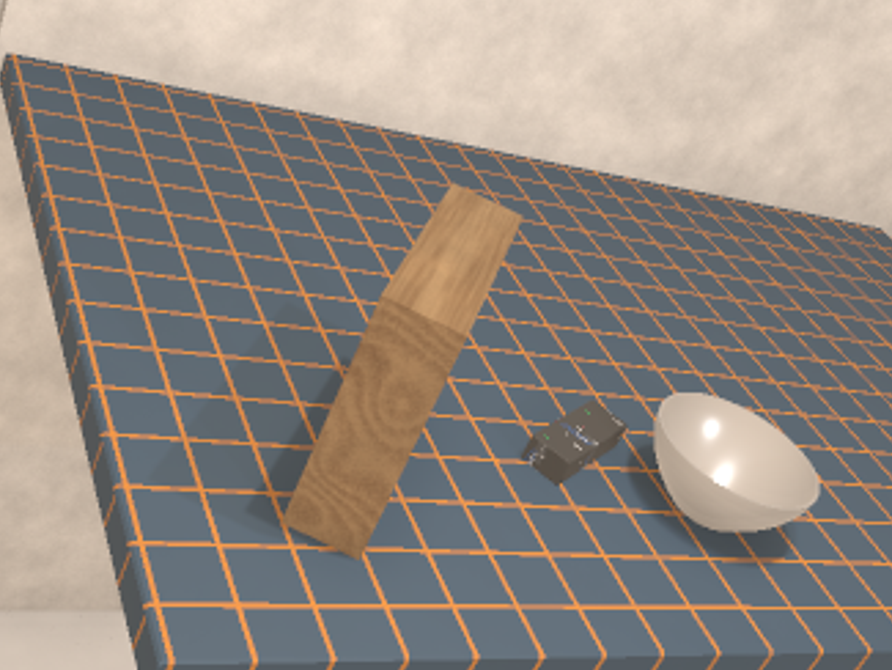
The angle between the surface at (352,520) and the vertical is 0°.
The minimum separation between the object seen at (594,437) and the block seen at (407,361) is 7.5 cm.
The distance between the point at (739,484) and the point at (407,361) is 40.9 cm.
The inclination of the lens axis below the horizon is 29°.
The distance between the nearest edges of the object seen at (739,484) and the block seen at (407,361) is 16.2 cm.
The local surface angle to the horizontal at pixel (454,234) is 0°.
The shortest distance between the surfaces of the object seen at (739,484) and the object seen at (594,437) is 2.5 cm.
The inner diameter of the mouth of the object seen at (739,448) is 12.9 cm.
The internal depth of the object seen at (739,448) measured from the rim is 5.5 cm.
